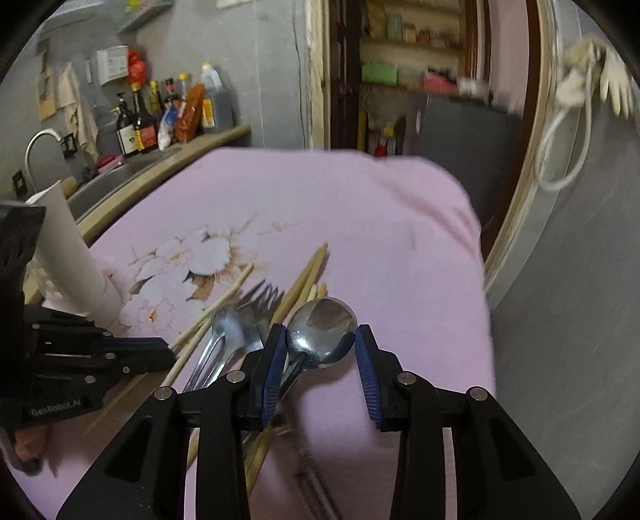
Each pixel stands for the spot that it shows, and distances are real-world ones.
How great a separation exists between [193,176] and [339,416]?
421 mm

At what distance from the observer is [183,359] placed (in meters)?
0.149

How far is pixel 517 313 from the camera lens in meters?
0.707

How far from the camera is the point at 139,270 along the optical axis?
215 mm

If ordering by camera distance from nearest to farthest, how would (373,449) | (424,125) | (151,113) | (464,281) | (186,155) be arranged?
(373,449), (464,281), (186,155), (151,113), (424,125)

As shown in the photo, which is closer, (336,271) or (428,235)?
(336,271)

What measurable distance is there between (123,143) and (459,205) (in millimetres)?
1006

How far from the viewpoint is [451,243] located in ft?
0.731

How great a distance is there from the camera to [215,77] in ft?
1.766

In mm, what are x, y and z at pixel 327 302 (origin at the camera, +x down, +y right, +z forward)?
(21, 6, 143)

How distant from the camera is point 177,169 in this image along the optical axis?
47.4cm

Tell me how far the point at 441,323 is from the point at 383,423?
117mm

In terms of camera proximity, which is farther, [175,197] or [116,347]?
[175,197]

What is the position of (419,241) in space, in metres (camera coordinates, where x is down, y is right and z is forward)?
(-0.025, 0.099, 0.225)

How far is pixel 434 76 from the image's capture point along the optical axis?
117.3 centimetres

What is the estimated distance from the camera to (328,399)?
0.130 metres

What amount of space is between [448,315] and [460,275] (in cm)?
5.0

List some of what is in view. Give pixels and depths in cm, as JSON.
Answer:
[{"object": "blurred steel spoon", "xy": [322, 329], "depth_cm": 12.9}, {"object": "sink", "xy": [116, 176], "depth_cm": 60.1}]
